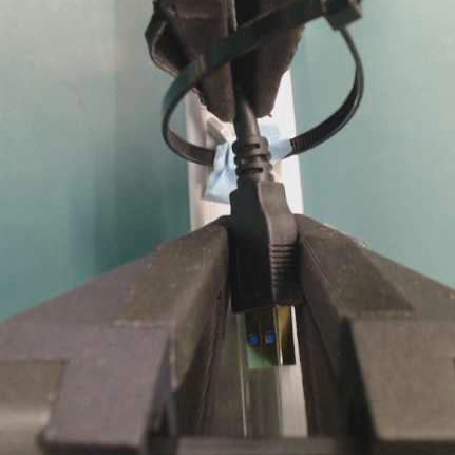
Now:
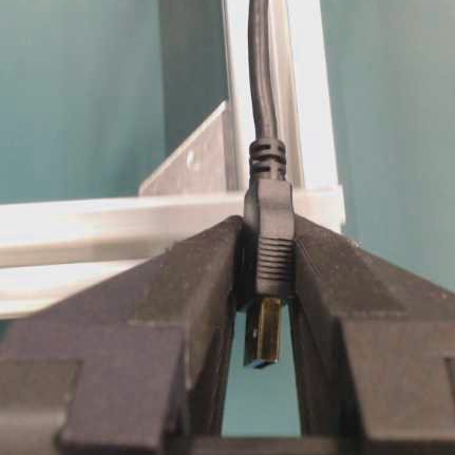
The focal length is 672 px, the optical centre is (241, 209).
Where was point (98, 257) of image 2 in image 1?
out of view
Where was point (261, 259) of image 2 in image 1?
moved
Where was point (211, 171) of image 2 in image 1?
out of view
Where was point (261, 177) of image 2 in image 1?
moved
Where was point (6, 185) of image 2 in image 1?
out of view
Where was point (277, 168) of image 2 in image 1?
moved
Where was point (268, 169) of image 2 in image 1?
moved
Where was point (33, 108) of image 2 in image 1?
out of view
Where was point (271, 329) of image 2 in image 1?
moved
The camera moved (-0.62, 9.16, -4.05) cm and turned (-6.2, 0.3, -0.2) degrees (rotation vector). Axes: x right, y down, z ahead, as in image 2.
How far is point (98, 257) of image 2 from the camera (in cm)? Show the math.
Same point in image 1: out of view, so can't triangulate
Depth by eye ≈ 19.6 cm
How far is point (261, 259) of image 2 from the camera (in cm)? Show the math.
Same point in image 1: it moved, so can't triangulate
Depth by eye ≈ 13.8 cm
